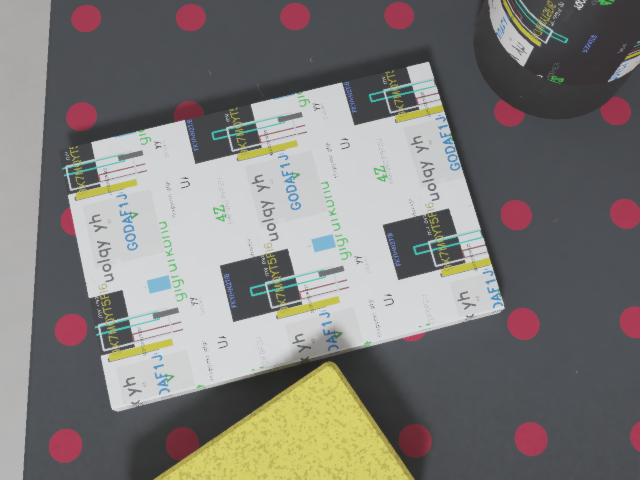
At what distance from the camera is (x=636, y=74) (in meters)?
0.450

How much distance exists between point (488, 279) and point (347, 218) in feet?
0.220

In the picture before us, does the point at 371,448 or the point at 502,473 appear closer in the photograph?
the point at 371,448

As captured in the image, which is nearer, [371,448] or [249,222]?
[371,448]

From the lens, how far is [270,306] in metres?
0.409

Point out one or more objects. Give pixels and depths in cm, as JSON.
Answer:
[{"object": "book", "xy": [275, 235], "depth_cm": 41.7}]

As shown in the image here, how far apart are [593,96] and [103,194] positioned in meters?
0.222

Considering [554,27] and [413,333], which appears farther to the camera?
[413,333]

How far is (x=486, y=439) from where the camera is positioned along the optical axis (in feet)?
1.342

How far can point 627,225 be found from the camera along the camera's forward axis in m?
0.432

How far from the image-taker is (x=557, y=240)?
431 millimetres

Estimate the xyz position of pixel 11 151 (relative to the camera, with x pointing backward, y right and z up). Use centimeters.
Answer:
(-125.2, -40.8, 11.7)

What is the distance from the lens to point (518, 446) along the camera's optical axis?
408mm

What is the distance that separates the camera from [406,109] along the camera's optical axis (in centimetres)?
43.1

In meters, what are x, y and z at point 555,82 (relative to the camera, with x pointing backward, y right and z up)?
(-0.406, 0.101, 0.068)

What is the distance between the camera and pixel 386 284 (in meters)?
0.412

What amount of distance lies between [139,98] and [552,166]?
0.642ft

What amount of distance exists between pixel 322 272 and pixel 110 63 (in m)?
0.145
